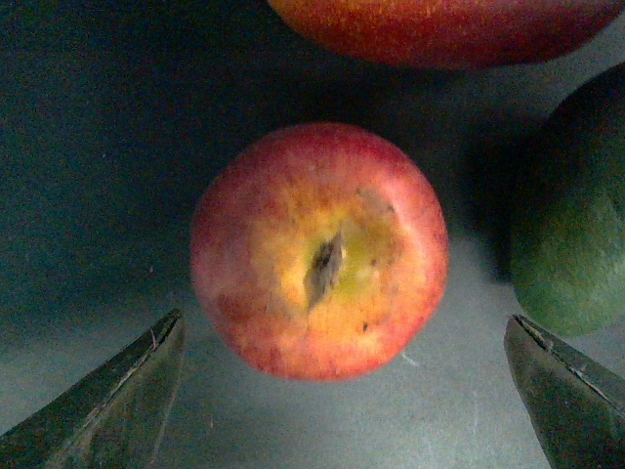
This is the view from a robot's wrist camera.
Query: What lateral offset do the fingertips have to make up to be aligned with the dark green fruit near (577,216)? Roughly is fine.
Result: About 6 cm to the right, I think.
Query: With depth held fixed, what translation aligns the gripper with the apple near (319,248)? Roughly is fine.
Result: Shift 1 cm to the left and 3 cm up.
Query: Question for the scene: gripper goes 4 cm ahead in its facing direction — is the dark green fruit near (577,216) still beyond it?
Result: No.
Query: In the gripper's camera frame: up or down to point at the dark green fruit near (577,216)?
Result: Up, as the camera sees it.
